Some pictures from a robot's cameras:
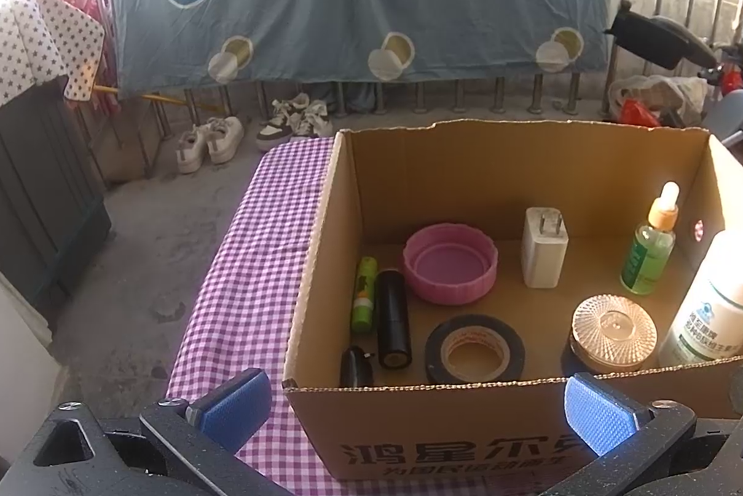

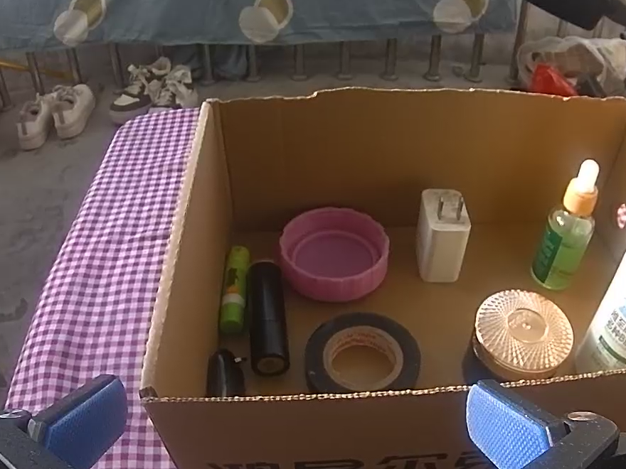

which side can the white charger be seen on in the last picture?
Right.
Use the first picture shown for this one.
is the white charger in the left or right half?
Right.
